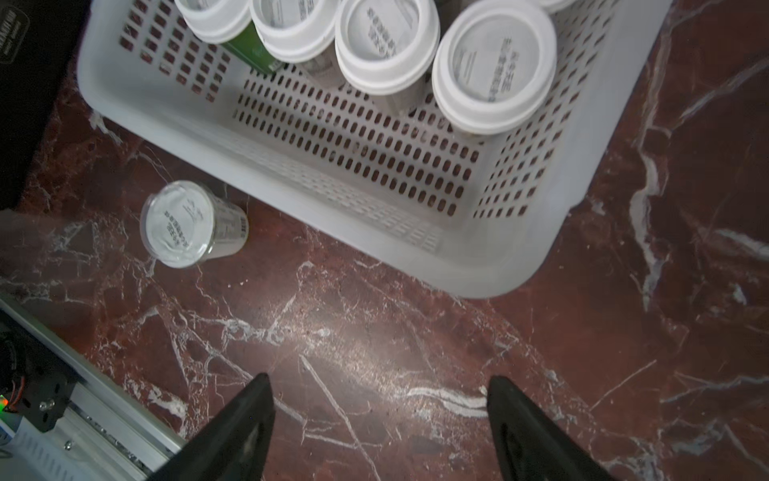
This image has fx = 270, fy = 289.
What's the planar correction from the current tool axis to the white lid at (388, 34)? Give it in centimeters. Shift 0.6 cm right and 12.0 cm up.
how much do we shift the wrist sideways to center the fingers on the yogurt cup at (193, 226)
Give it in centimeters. About 16.3 cm left, I think.
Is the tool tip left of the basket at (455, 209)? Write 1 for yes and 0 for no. 1
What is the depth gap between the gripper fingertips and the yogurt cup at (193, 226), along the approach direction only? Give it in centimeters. It's 15.1 cm.
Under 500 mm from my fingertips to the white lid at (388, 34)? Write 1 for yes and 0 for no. 1
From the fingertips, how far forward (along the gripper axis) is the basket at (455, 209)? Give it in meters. Around 0.161 m forward.
